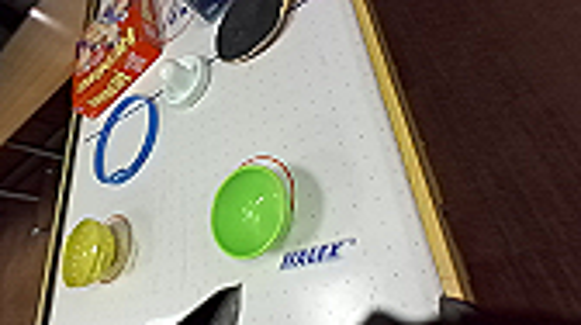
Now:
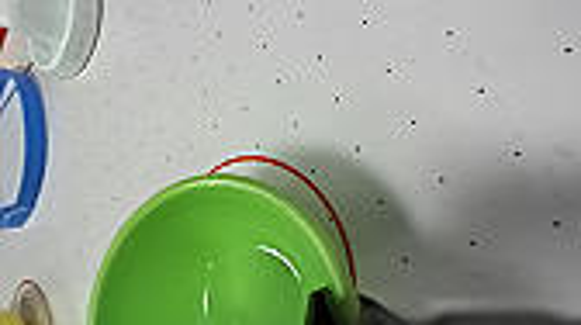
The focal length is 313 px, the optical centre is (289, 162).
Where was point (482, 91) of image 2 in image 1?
[338, 143]
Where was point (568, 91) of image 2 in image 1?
[356, 146]
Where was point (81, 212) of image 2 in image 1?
[169, 177]
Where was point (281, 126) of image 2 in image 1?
[279, 146]
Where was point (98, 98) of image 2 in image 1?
[195, 122]
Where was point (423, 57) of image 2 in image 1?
[326, 130]
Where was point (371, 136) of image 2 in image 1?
[307, 153]
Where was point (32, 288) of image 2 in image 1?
[120, 219]
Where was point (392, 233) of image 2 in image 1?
[306, 185]
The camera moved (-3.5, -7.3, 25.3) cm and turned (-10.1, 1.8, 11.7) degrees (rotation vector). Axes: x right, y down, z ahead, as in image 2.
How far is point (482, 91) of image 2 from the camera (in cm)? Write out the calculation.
Match in image 1: (338, 143)
Lens distortion: small
Without the rotation = (338, 143) rotated by (10.1, -1.8, -11.7) degrees = (319, 78)
Disparity in x = 319 - 482 = -163 px
Pixels from centre = 319 - 289 = 30 px
Depth = (focal length * move right - pixels from centre * move ahead) / disparity = (313 * (-3.5) - 30 * 25.3) / (-163) = (-1095.5 - 759) / (-163) = -1854.5 / (-163) = 11.4 cm
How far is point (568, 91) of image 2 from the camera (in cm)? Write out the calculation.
Match in image 1: (356, 146)
Lens distortion: small
Without the rotation = (356, 146) rotated by (10.1, -1.8, -11.7) degrees = (337, 78)
Disparity in x = 337 - 568 = -231 px
Pixels from centre = 337 - 289 = 48 px
Depth = (focal length * move right - pixels from centre * move ahead) / disparity = (313 * (-3.5) - 48 * 25.3) / (-231) = (-1095.5 - 1214.4) / (-231) = -2309.9 / (-231) = 10.0 cm
